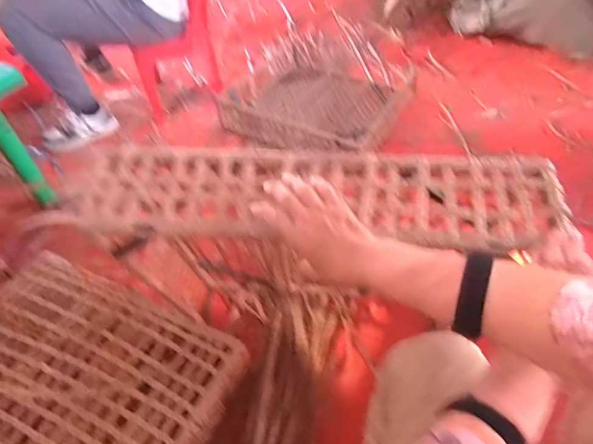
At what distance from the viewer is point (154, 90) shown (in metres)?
1.537

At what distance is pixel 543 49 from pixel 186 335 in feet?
7.379

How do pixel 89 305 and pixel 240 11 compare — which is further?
pixel 240 11

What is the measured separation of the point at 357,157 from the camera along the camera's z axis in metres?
0.524

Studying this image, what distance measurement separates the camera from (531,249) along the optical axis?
455mm

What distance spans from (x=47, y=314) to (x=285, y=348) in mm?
548

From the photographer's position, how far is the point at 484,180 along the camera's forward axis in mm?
500

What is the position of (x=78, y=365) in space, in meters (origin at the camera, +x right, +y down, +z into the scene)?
(-0.449, 0.295, 0.804)

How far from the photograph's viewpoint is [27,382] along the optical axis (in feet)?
2.541

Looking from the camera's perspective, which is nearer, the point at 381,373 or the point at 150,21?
the point at 381,373

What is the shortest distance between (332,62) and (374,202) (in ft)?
5.309

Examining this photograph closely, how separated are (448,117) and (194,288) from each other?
4.018 ft

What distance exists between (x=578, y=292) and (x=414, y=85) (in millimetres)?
1678

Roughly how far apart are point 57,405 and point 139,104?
4.540 feet

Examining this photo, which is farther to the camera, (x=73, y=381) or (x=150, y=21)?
(x=150, y=21)

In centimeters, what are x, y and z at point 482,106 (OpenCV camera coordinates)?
(81.8, -51.0, 171.5)

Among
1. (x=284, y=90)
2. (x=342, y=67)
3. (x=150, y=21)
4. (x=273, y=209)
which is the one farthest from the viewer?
(x=342, y=67)

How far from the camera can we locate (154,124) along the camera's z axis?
1.572m

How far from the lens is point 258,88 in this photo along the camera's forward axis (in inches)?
68.23

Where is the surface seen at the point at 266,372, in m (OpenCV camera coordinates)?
(-0.071, 0.356, 0.920)

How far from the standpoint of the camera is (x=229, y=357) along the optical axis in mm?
829

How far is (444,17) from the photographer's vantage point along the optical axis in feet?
7.164

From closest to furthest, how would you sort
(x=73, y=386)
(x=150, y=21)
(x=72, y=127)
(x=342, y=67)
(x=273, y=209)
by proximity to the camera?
(x=273, y=209) < (x=73, y=386) < (x=150, y=21) < (x=72, y=127) < (x=342, y=67)
